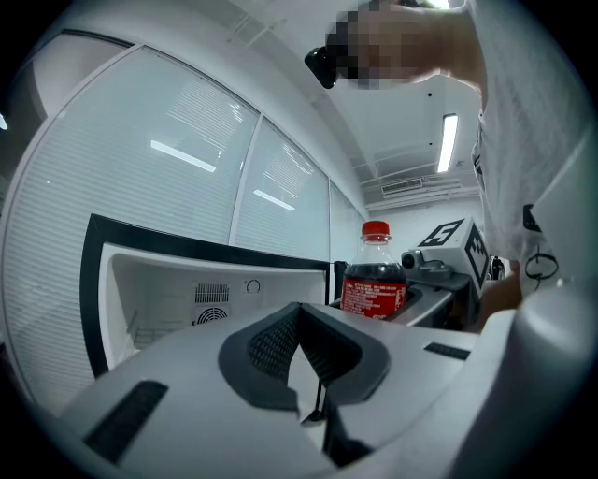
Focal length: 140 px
camera distance: the point at [190, 148] less than the bottle? True or false?
False

